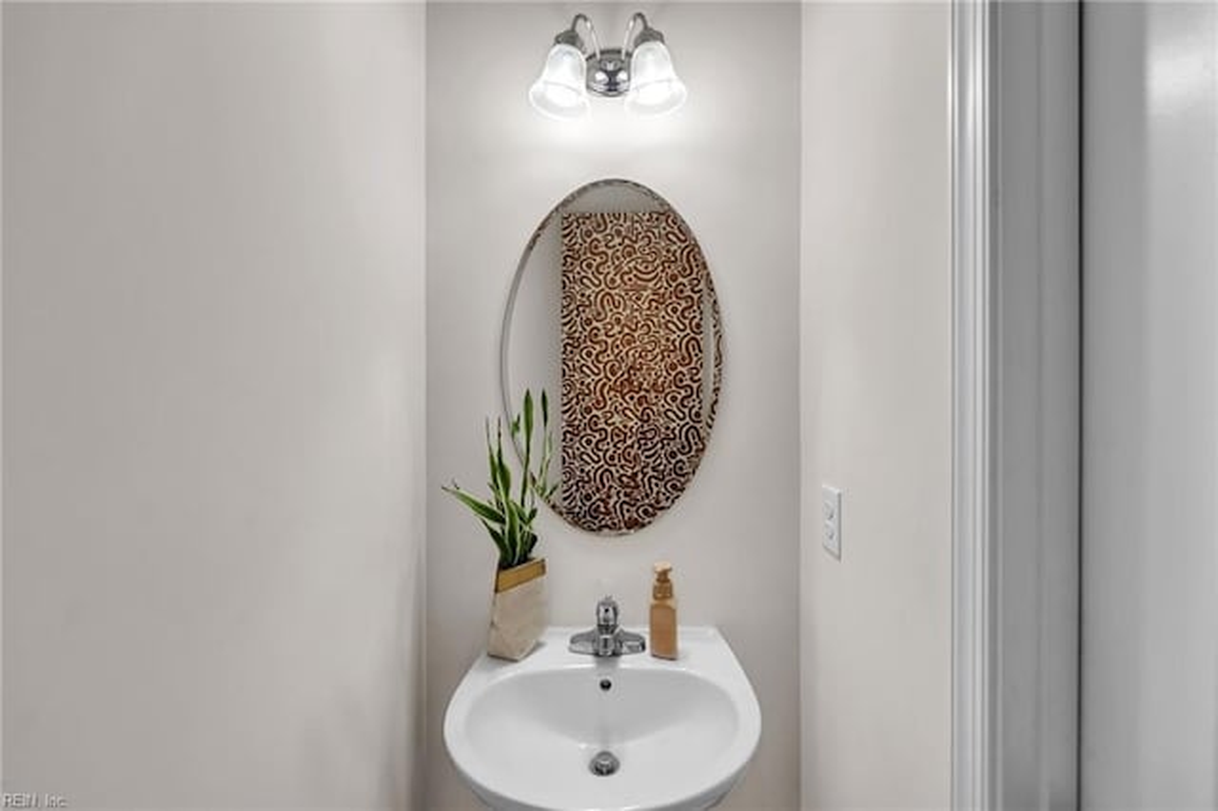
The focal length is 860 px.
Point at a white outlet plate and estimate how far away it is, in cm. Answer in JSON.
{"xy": [830, 520], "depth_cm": 140.0}
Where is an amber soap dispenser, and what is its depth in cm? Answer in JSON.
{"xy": [663, 613], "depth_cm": 148.9}
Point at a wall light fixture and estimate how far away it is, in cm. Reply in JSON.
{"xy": [608, 73], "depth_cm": 155.3}
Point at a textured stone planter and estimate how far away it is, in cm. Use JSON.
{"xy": [518, 610], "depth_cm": 148.9}
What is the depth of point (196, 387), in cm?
85.9
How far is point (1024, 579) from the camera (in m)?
0.928
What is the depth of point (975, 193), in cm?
93.9
